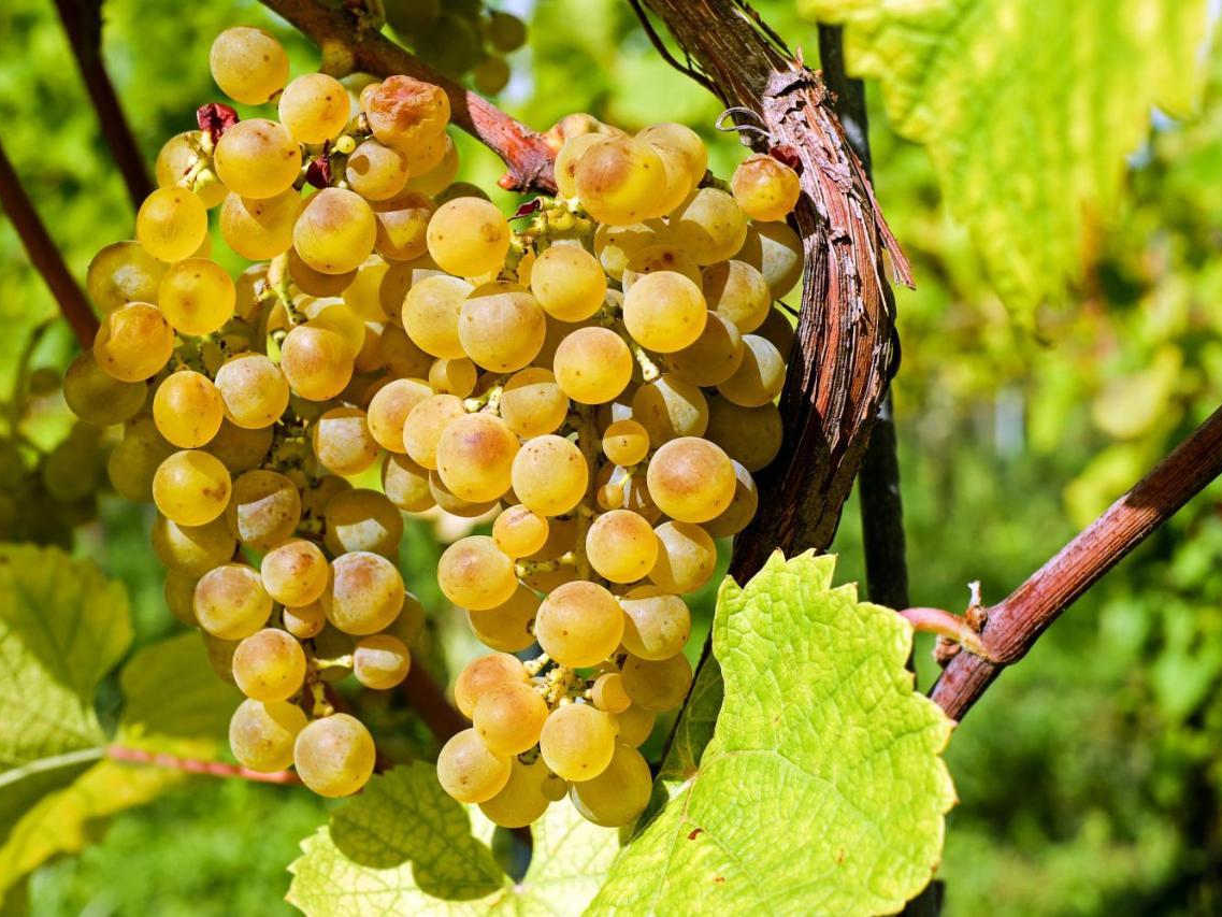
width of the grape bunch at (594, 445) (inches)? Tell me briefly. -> The grape bunch at (594, 445) is approximately 2.6 in in width.
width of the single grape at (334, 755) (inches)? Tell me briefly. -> The single grape at (334, 755) is approximately 0.6 in in width.
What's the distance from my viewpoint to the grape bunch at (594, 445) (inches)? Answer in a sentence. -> Measured from the camera, the grape bunch at (594, 445) is 13.0 in away.
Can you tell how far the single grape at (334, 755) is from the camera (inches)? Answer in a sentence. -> Along the camera's viewing axis, the single grape at (334, 755) is 13.5 in out.
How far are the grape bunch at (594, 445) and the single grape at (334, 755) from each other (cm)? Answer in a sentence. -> Measured point to point, the grape bunch at (594, 445) and the single grape at (334, 755) are 7.3 cm apart.
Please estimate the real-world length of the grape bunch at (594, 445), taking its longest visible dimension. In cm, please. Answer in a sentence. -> From one end to the other, the grape bunch at (594, 445) is roughly 11.8 cm.
